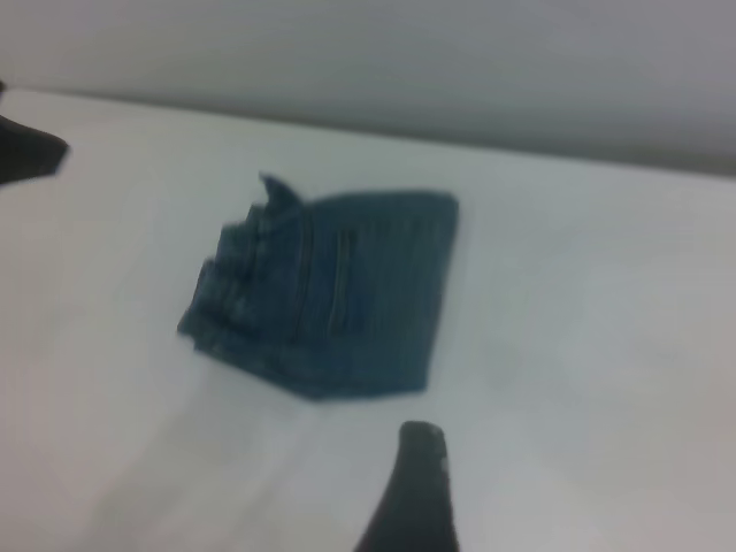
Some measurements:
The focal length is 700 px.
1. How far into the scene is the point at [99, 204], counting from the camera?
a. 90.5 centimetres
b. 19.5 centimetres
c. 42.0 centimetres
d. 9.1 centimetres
a. 90.5 centimetres
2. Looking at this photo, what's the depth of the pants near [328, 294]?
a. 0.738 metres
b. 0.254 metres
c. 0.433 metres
a. 0.738 metres
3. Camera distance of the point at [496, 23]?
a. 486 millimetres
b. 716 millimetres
b. 716 millimetres
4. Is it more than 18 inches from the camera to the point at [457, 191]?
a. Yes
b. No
a. Yes
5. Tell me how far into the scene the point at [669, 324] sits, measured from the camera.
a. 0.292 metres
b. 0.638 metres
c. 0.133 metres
b. 0.638 metres
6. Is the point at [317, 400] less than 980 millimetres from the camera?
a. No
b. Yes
b. Yes
